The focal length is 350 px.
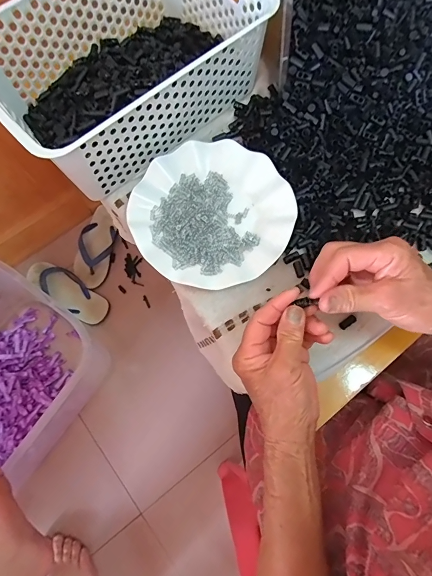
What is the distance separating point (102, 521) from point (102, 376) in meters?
0.307

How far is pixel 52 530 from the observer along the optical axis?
73.7 centimetres

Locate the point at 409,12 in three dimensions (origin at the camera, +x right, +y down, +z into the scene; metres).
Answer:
(0.227, -0.323, 0.413)

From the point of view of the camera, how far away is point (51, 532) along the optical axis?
28.89 inches

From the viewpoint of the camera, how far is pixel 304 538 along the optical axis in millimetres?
293

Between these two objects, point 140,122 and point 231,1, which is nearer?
point 140,122

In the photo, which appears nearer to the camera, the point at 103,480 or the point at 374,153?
the point at 374,153

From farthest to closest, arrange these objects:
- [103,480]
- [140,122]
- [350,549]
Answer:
1. [103,480]
2. [140,122]
3. [350,549]

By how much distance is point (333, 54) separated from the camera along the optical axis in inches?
15.98

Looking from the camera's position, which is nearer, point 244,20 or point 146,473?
point 244,20

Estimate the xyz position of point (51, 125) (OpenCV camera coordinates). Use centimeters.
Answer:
(-20.0, -19.8, 42.8)

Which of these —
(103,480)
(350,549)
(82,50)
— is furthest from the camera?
(103,480)

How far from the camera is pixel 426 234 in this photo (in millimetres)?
409

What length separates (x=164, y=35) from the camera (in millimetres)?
482

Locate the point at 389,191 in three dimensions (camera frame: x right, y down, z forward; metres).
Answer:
(0.207, -0.115, 0.422)

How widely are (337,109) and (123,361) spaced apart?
71.4cm

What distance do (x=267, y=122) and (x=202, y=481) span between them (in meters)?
0.756

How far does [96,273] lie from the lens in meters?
0.902

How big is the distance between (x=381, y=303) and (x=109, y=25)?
479 mm

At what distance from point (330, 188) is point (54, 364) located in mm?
740

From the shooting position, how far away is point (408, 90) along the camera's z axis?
1.371 ft

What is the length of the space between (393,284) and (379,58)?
296 millimetres

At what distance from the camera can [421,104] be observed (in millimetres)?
420
